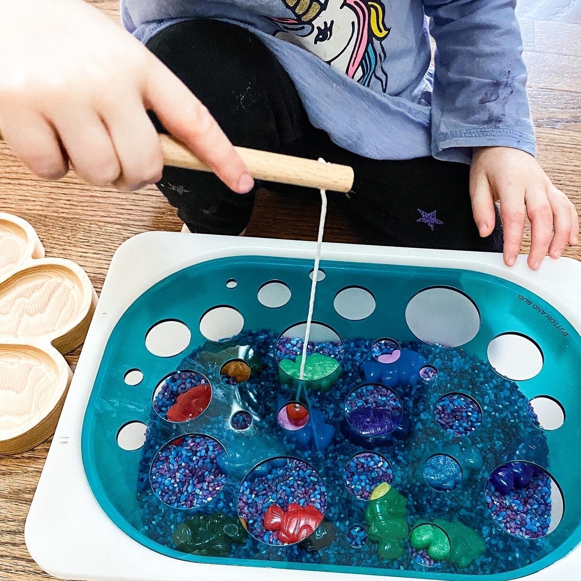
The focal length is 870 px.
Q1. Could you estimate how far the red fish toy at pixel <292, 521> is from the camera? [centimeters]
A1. 57.9 cm

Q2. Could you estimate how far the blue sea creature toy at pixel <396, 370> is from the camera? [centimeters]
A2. 64.6 cm

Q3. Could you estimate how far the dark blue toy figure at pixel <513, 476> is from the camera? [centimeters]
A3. 60.1 cm

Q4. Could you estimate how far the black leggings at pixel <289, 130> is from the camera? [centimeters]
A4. 72.4 cm

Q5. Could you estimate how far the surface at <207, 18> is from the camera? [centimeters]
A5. 68.3 cm

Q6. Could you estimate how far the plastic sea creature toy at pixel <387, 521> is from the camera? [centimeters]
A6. 57.8 cm

